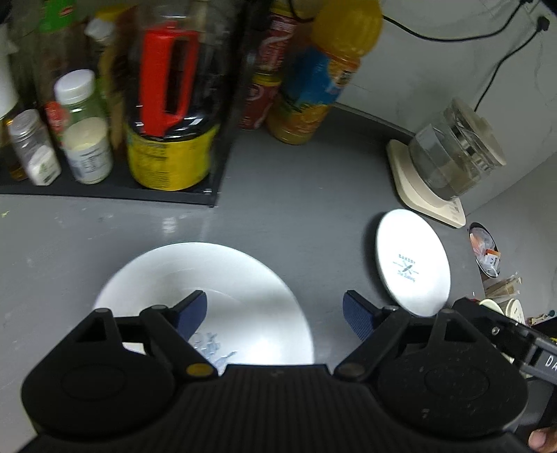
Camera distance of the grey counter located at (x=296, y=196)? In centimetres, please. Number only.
34.9
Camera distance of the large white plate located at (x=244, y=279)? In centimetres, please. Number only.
24.5
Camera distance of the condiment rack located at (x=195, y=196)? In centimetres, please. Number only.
27.2
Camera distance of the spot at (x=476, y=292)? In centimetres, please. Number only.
42.4
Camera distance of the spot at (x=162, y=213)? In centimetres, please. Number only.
27.2
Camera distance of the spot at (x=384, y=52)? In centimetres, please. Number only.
31.4
